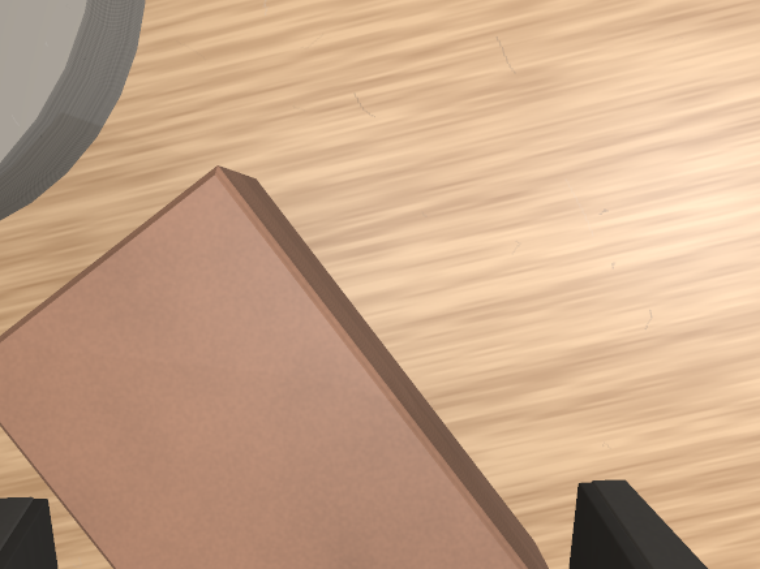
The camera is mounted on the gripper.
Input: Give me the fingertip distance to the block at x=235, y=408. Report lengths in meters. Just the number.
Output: 0.025
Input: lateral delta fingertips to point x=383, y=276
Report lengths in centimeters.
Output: 1.3 to the right
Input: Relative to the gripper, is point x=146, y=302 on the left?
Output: Yes
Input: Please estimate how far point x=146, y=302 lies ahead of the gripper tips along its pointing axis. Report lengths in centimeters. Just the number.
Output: 0.8
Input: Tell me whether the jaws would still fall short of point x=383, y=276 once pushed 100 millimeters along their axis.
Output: No
